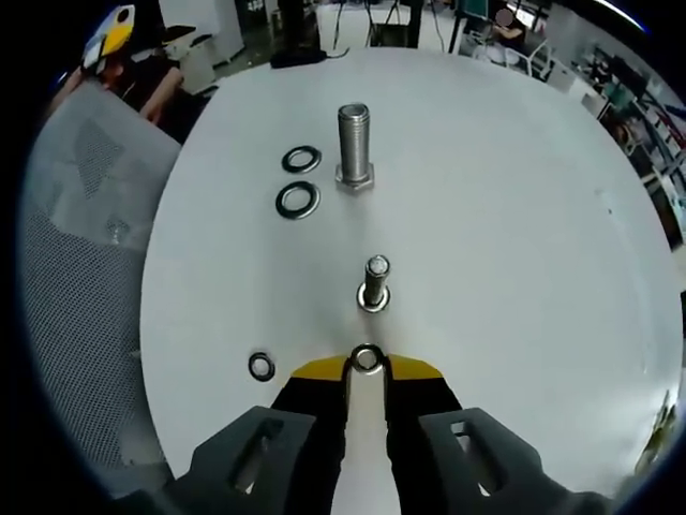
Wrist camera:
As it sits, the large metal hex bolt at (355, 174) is 6.7cm tall.
